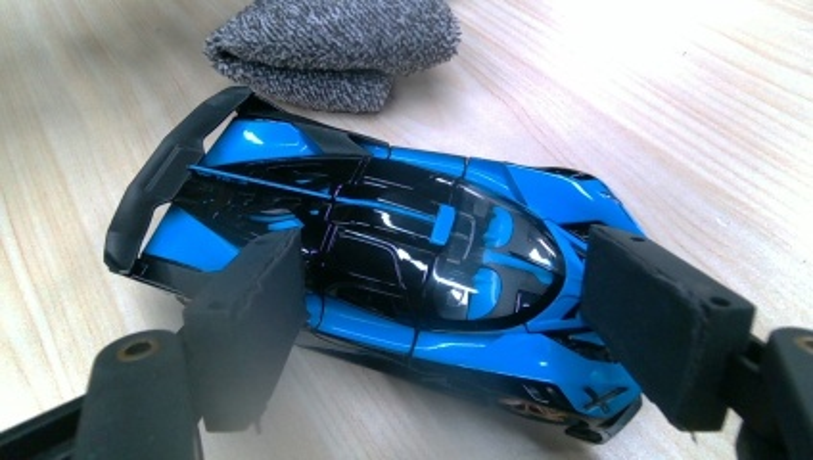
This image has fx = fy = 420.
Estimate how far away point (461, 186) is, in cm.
11.6
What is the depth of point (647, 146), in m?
0.155
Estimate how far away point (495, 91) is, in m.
0.175
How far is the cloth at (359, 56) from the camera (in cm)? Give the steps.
Real size ≈ 9.1 cm
Edges: (208, 56), (451, 56)
Size in the image = 451 − 208 = 243 px
Distance = focal length × real size / size in the image = 420 × 9.1 / 243 = 15.7 cm
